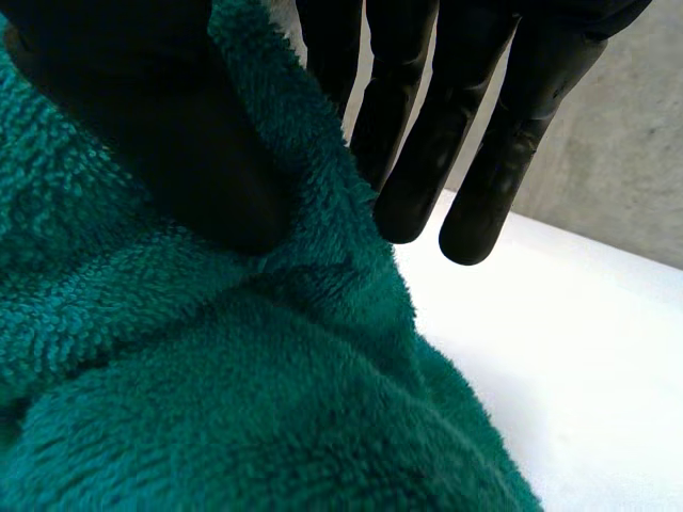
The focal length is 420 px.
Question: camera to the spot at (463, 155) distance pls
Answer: approximately 0.684 meters

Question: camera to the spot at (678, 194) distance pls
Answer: approximately 0.516 meters

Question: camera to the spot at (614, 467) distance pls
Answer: approximately 0.198 meters

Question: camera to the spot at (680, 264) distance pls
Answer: approximately 0.527 meters

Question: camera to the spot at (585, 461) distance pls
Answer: approximately 0.199 meters

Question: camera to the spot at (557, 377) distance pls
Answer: approximately 0.257 meters

